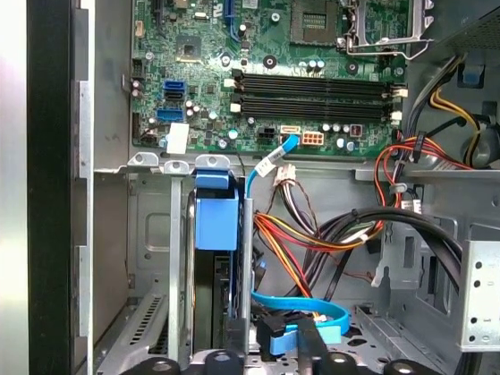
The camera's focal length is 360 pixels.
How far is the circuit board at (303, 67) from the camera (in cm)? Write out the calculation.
Physical span ≈ 24.2 cm
Edges: (131, 67), (404, 67)
Apparent span = 404 - 131 = 273 px
Distance from the camera = focal length * physical span / apparent span = 360 * 24.2 / 273 = 31.9 cm
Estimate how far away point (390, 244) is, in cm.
28.8
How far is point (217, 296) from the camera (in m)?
0.186
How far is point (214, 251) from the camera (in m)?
0.183
